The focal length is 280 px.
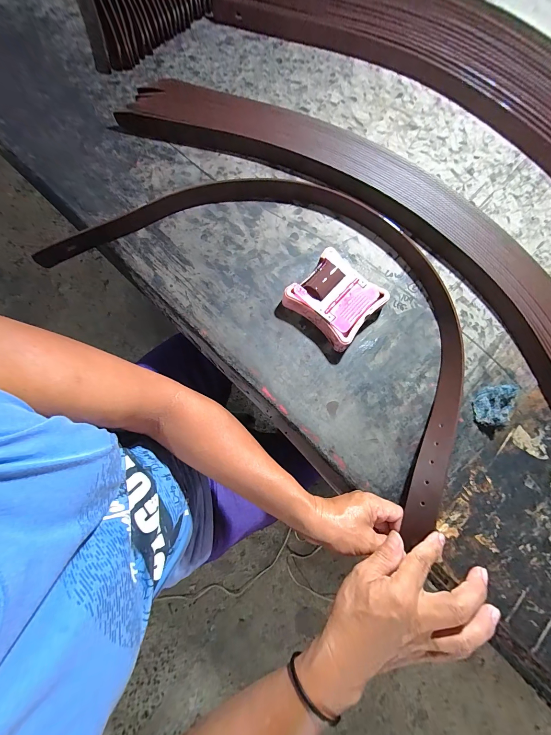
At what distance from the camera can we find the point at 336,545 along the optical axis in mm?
312

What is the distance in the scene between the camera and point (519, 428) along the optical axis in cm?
39.7

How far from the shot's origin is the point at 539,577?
1.161 feet

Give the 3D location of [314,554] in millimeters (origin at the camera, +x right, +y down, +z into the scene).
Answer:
(143, 687, 1027)

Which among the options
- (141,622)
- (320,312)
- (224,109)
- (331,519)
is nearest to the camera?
(141,622)

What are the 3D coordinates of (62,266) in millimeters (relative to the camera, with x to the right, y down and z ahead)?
(-923, -436, 1209)

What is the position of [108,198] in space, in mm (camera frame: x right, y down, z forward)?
(-265, -268, 443)

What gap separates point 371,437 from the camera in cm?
38.6

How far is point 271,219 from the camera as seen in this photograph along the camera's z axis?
17.78 inches

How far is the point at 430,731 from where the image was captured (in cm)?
96.0

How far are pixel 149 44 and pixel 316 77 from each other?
1.007ft

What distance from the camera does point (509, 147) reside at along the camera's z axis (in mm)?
495

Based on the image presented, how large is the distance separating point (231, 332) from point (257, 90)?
18.12 inches

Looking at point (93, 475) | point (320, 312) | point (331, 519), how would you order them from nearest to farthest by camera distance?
point (93, 475), point (331, 519), point (320, 312)

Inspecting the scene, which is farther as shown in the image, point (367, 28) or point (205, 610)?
point (205, 610)

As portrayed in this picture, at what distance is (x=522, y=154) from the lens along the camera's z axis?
1.614 feet

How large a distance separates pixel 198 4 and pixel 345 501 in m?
0.84

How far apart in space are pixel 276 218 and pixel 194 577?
1191mm

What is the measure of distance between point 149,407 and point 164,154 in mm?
436

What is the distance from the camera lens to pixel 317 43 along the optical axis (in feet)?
1.66

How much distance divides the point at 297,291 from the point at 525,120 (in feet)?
1.72

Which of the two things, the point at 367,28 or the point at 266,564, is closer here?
the point at 367,28
